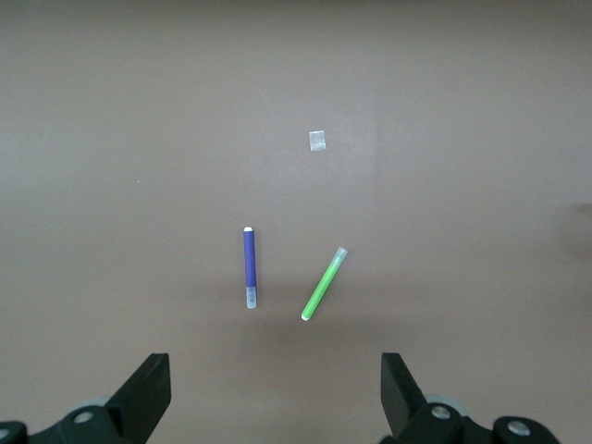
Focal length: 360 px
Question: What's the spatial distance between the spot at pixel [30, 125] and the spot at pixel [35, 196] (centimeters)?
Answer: approximately 11.9 centimeters

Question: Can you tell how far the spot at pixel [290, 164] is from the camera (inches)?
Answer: approximately 22.5 inches

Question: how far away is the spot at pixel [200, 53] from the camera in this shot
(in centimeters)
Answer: approximately 56.9 centimeters

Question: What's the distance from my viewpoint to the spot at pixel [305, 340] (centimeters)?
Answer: approximately 59.0 centimeters

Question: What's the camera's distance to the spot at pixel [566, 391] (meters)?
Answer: approximately 0.567 meters

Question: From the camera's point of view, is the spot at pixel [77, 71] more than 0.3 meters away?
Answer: yep

